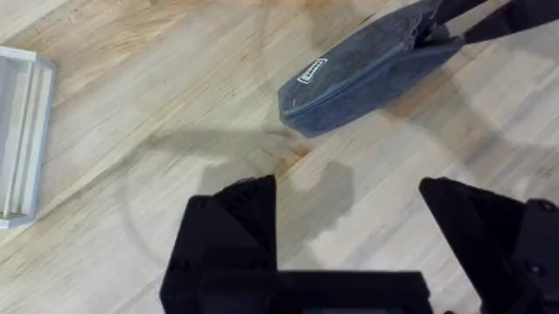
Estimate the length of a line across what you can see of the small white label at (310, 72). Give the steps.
Real span ≈ 3.9 cm
Edge pixels: (301, 82), (325, 58)
Span in pixels = √((325 - 301)² + (82 - 58)²) = 34 px
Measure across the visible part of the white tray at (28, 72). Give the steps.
Real span ≈ 18.2 cm
Edge pixels: (27, 51), (27, 221)
Span in pixels = 221 - 51 = 170 px
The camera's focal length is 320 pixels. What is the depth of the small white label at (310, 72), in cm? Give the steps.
Distance = focal length · real span / span in pixels = 320 · 3.9 / 34 = 36.7 cm
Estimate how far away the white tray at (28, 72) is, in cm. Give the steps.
Distance = focal length · real span / span in pixels = 320 · 18.2 / 170 = 34.3 cm
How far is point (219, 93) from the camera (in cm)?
39.4
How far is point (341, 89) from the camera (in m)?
0.34
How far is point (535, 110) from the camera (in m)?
0.46
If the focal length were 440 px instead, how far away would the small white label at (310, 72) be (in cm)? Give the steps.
Distance = focal length · real span / span in pixels = 440 · 3.9 / 34 = 50.5 cm
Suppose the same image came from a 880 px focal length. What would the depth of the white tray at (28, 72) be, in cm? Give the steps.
Distance = focal length · real span / span in pixels = 880 · 18.2 / 170 = 94.2 cm
